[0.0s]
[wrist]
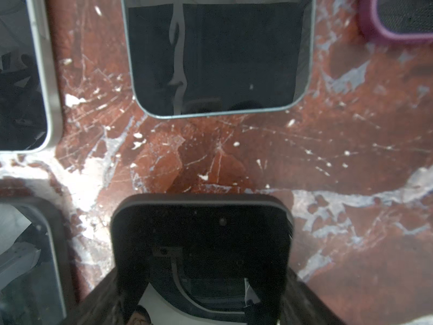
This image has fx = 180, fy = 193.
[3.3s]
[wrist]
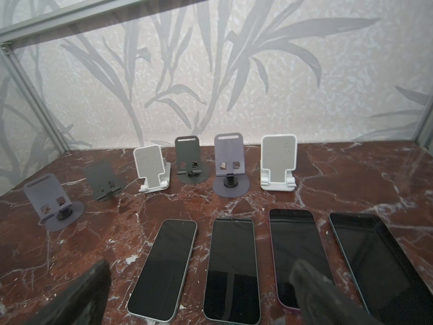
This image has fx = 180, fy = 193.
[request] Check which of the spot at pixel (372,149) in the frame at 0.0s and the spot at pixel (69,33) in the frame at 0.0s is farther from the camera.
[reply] the spot at pixel (372,149) in the frame at 0.0s
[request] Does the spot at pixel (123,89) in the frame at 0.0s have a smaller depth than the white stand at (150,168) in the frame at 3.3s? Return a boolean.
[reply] true
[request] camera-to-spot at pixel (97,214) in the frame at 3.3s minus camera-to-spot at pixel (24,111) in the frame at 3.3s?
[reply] -224 mm
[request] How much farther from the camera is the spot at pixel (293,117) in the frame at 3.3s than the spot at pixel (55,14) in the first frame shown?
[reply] 480 mm
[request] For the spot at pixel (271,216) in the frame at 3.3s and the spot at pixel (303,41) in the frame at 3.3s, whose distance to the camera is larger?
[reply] the spot at pixel (303,41) in the frame at 3.3s
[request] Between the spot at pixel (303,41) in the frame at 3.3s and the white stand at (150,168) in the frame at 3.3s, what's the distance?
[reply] 459 mm
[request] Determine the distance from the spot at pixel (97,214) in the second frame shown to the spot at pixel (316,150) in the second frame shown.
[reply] 558 mm
